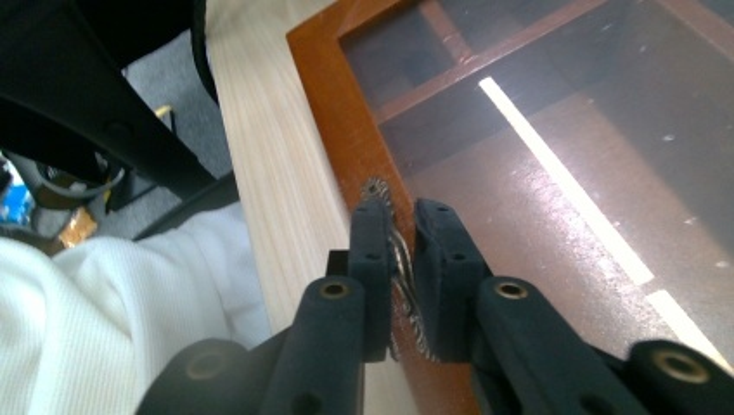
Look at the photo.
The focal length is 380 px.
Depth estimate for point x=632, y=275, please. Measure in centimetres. 12.9
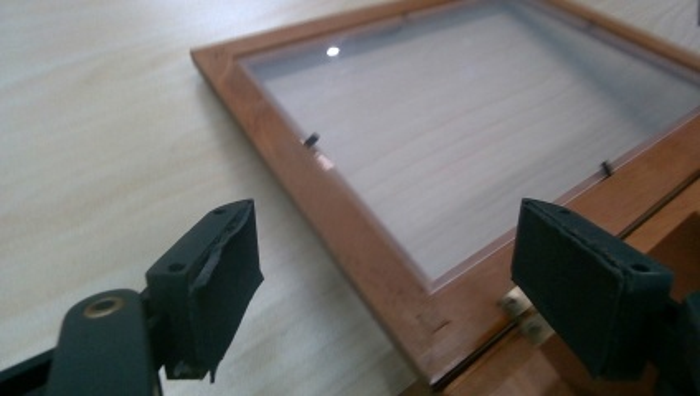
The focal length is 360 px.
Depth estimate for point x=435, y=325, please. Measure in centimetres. 10.4
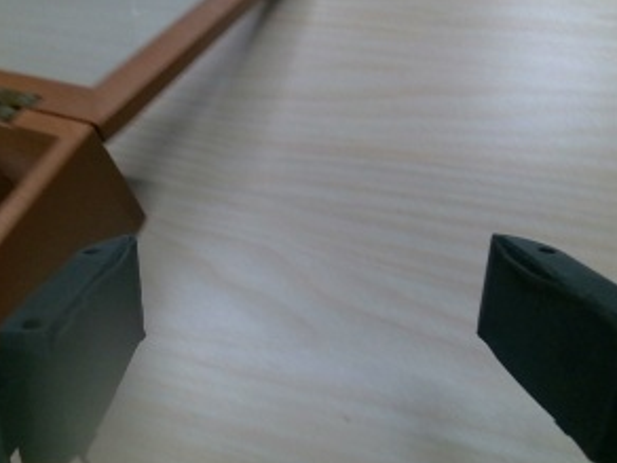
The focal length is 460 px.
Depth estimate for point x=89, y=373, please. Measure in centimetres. 7.2
